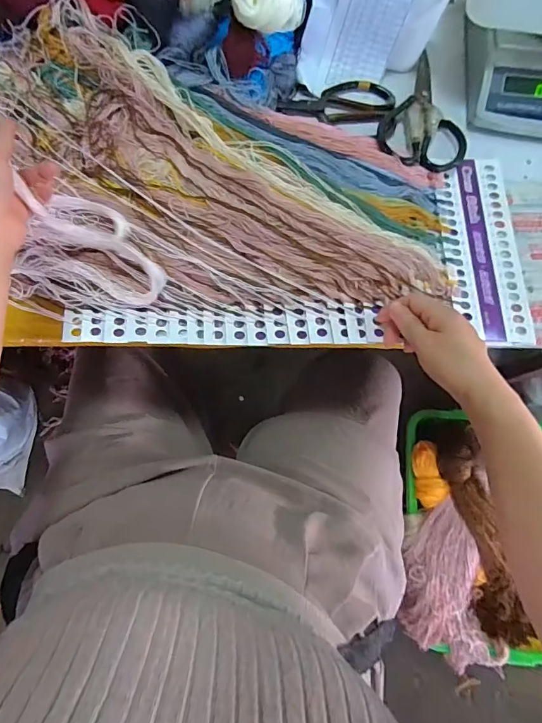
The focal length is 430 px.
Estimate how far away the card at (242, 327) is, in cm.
47.4
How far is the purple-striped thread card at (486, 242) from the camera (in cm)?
49.7
